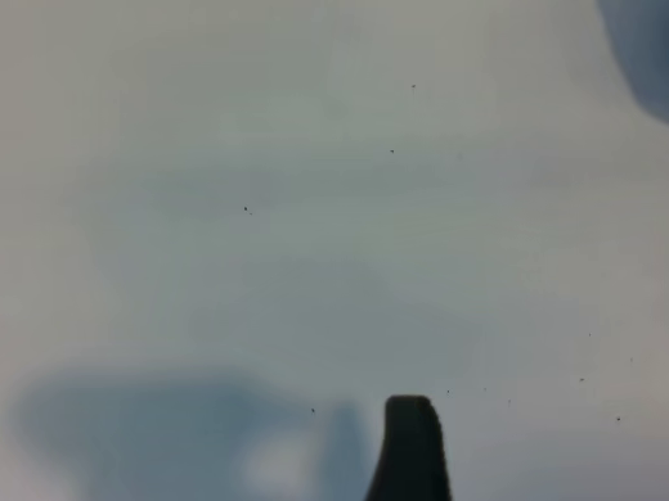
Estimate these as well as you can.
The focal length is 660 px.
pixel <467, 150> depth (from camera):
36.6 centimetres.
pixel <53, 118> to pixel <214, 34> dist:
10.9 centimetres.
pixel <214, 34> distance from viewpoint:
40.6 centimetres.
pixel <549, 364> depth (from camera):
31.3 centimetres.
